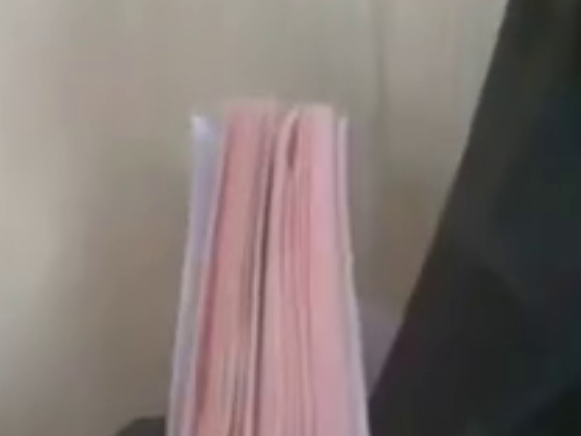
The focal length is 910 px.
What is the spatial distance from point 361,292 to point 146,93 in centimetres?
4.7

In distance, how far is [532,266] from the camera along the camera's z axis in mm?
111

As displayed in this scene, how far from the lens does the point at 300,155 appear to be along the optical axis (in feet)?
0.335

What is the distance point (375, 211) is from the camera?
0.506 feet

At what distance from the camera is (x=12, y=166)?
12.6 cm

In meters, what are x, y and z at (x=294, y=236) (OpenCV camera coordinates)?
(0.000, 0.002, 0.098)

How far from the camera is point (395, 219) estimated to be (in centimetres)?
15.6

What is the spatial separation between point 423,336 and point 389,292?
0.111 ft

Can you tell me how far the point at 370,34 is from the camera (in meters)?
0.158

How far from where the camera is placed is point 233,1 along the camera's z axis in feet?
0.481

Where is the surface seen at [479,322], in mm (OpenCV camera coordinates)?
(24, 13, 115)

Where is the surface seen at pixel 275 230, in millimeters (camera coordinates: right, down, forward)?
(-2, 2, 98)

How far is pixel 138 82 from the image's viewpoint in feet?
0.449

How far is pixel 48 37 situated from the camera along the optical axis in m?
0.131

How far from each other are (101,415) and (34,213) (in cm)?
3.0
